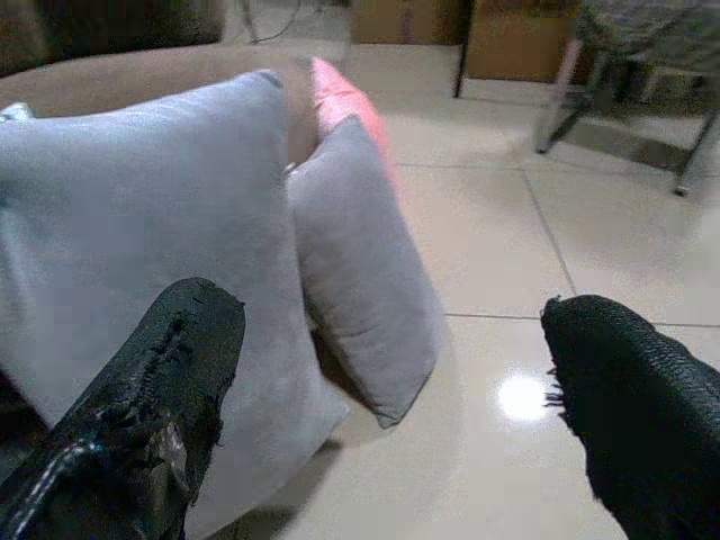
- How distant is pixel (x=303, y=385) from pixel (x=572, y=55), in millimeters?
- Approx. 1086 mm
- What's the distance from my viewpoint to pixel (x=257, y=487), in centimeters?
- Approx. 44.2 cm
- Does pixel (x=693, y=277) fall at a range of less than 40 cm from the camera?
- No
